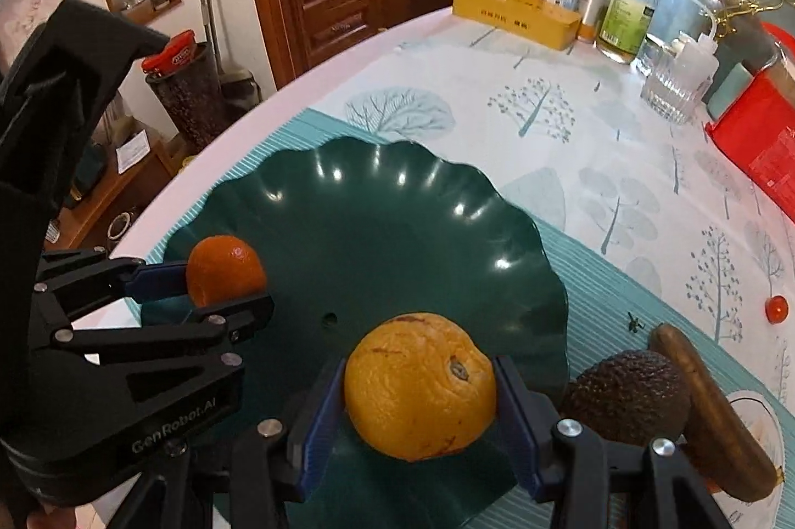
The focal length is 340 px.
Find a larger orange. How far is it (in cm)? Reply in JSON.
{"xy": [418, 384], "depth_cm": 9.4}
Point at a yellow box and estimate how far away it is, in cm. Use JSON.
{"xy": [531, 17], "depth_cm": 34.6}
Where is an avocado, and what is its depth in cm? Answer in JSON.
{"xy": [632, 399], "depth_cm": 11.7}
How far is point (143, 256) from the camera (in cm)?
19.7
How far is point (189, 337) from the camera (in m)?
0.09
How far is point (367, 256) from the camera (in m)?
0.19
